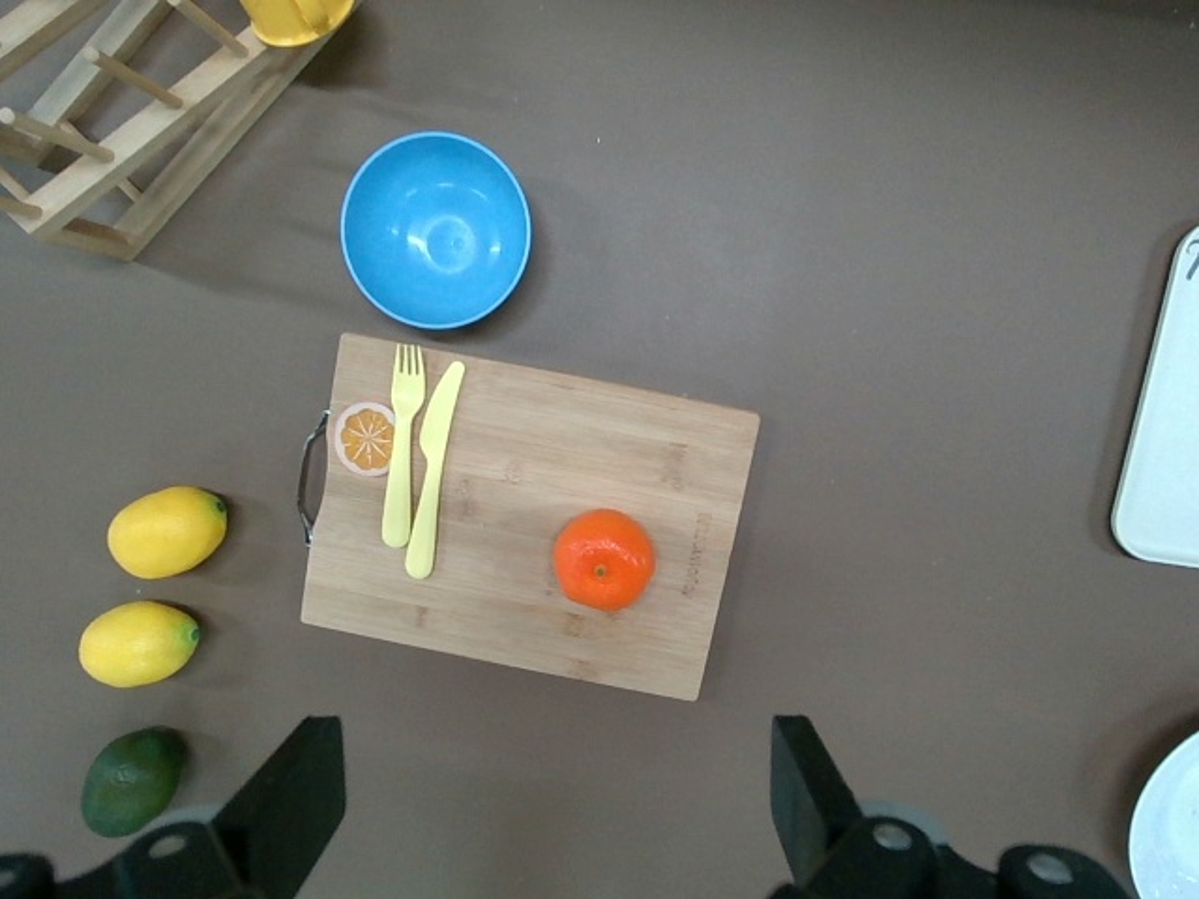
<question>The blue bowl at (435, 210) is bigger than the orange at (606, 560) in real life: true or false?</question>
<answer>true</answer>
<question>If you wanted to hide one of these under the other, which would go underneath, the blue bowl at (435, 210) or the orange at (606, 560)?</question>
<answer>the orange</answer>
